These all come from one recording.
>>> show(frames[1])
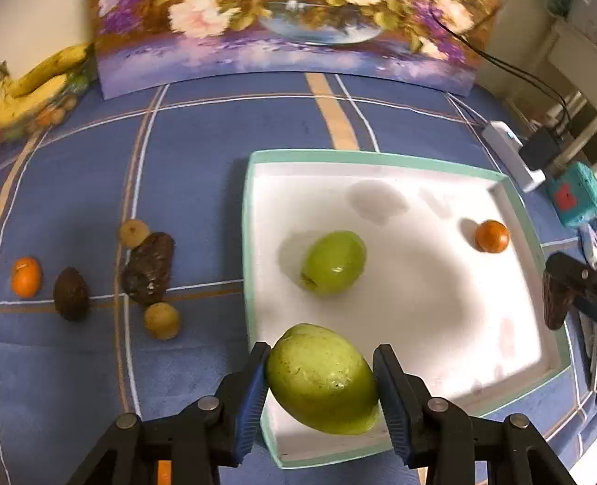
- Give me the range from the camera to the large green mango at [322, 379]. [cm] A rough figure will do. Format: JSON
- {"value_cm": 9}
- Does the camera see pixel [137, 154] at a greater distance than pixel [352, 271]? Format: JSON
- {"value": true}
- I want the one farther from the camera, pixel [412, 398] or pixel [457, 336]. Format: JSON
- {"value": "pixel [457, 336]"}
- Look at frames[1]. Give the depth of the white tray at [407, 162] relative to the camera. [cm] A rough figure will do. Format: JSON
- {"value_cm": 25}
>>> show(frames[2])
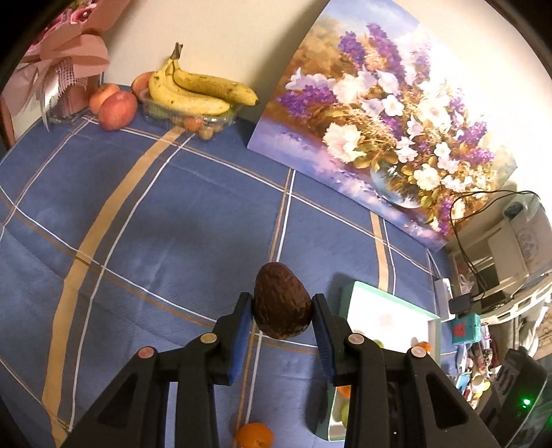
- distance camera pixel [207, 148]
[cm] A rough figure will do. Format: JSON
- {"value_cm": 31}
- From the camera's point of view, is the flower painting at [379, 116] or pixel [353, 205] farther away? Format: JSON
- {"value": "pixel [353, 205]"}
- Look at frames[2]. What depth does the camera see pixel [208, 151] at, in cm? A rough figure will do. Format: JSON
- {"value_cm": 31}
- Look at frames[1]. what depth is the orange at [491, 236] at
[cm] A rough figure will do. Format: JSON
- {"value_cm": 22}
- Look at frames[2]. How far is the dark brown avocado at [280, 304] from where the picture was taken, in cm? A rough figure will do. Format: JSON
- {"value_cm": 10}
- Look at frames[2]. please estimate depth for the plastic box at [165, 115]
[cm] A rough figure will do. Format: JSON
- {"value_cm": 29}
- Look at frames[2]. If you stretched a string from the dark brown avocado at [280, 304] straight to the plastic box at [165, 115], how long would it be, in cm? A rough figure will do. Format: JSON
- {"value_cm": 37}
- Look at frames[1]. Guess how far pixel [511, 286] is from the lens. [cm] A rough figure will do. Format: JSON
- {"value_cm": 22}
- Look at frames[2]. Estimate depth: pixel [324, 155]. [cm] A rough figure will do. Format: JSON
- {"value_cm": 35}
